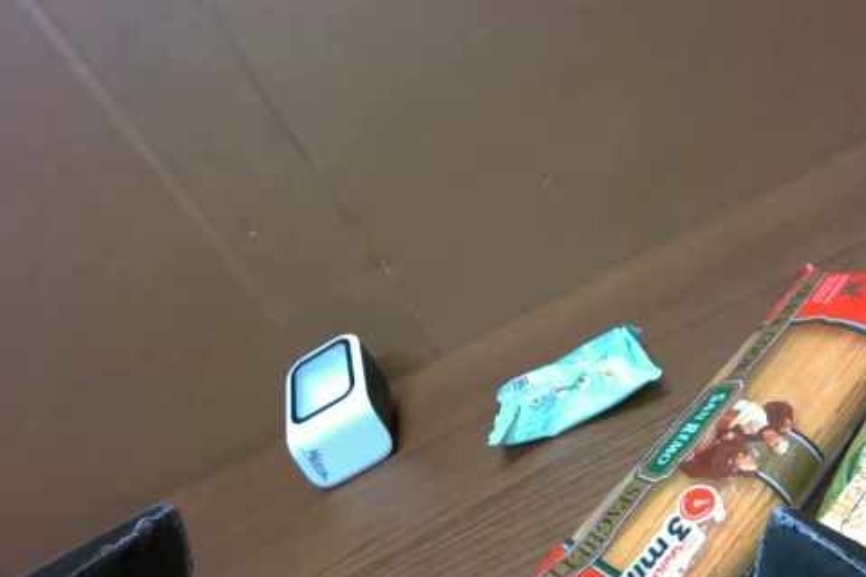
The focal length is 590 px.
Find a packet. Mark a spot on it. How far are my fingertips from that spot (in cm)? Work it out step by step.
Where the fingertips would meet: at (470, 538), depth ≈ 9.5 cm
Packet: at (552, 398), depth ≈ 43.7 cm
Ahead = object depth − fingertip depth = 43.7 − 9.5 = 34.2 cm
Right of the fingertips ≈ 6.0 cm
Down from the fingertips ≈ 2.1 cm
Straight-line distance = √(ahead² + right² + down²) = √(34.2² + 6.0² + 2.1²) = 34.8 cm
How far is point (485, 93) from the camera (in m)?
0.567
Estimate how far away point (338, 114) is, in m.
0.583
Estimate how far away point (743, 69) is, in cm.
54.3
